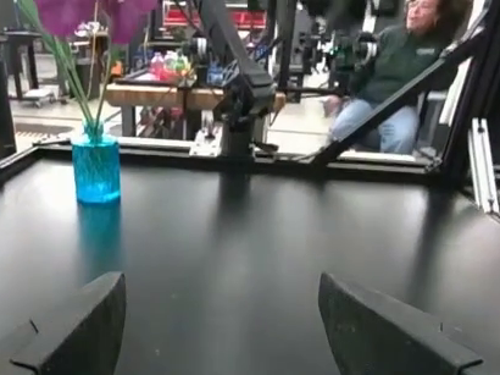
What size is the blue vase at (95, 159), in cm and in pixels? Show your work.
Physical size ≈ 10.7 cm
Edge pixels: (93, 124), (99, 203)
Size in the image = sqrt((99 - 93)^2 + (203 - 124)^2) = 79 px
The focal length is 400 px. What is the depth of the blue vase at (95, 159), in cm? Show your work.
Distance from the camera = focal length * physical size / size in the image = 400 * 10.7 / 79 = 54.2 cm
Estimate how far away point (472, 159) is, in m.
0.609
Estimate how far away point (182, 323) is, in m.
0.334
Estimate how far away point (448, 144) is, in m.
0.649
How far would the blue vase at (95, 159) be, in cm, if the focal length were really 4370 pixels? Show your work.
Distance from the camera = focal length * physical size / size in the image = 4370 * 10.7 / 79 = 591.9 cm
